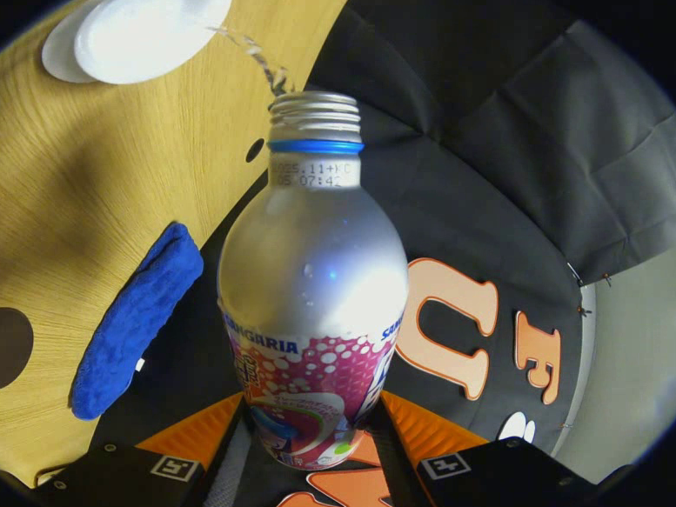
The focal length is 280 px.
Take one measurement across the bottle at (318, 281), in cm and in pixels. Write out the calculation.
True size: about 5.9 cm
Edges: (220, 258), (406, 302)
Apparent size = sqrt((406 - 220)^2 + (302 - 258)^2) = 191 px
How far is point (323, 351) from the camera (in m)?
0.08
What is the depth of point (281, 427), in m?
0.10
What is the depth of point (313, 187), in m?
0.08
